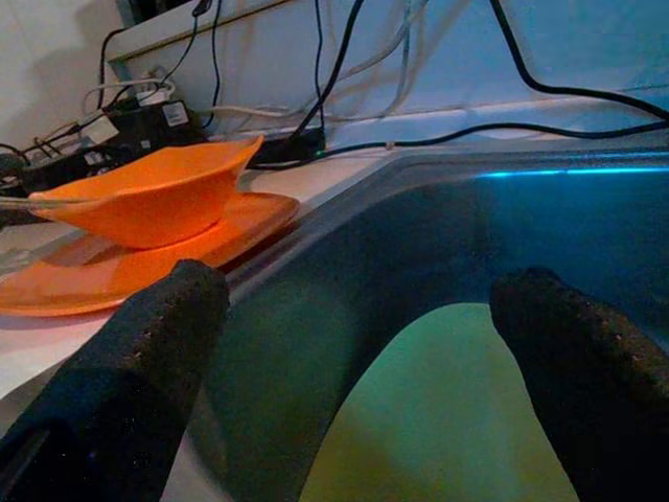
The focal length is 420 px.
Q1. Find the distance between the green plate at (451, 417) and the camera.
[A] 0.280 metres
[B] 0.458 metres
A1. A

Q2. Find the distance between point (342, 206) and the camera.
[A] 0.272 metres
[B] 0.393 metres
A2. B

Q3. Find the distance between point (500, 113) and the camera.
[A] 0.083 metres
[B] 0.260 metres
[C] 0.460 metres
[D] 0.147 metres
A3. C

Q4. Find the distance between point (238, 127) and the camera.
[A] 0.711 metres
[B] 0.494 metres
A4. A

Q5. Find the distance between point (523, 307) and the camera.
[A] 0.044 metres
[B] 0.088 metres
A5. B

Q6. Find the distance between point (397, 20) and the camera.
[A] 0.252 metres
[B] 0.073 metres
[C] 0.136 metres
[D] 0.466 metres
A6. D

